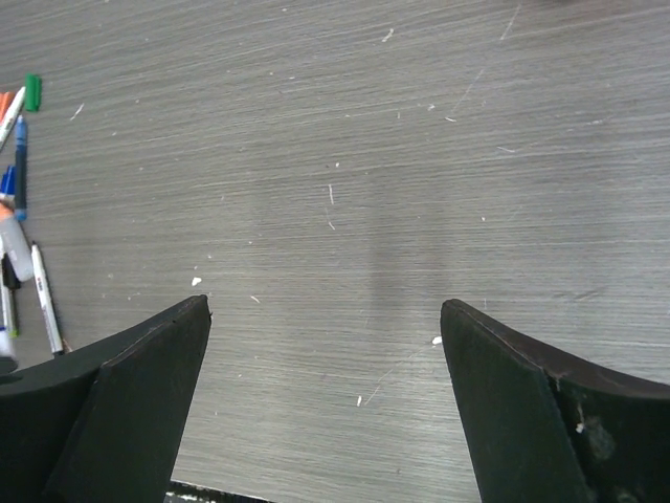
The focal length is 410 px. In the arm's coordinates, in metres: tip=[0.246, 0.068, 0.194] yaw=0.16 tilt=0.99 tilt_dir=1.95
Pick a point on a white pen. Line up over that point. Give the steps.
White pen: at (40, 275)
Going straight down, the gripper lands at: (404, 295)
Offset right in the picture ~ -0.394 m
Offset up in the picture ~ 0.023 m
Picture right, in the arm's axes = (cos(yaw), sin(yaw)) = (cos(0.16), sin(0.16)) = (0.987, 0.159)
Picture up, in the arm's axes = (-sin(yaw), cos(yaw)) = (-0.159, 0.987)
Move = offset right * picture right + offset up * picture up = -0.394 * (0.987, 0.159) + 0.023 * (-0.159, 0.987) = (-0.393, -0.040) m
Goal = tip + move = (0.246, 0.068) + (-0.393, -0.040) = (-0.147, 0.028) m
Length of the move = sqrt((-0.393)**2 + (-0.040)**2) = 0.395 m
Lined up before the move (within 0.02 m)? 0.395 >= 0.02, so no
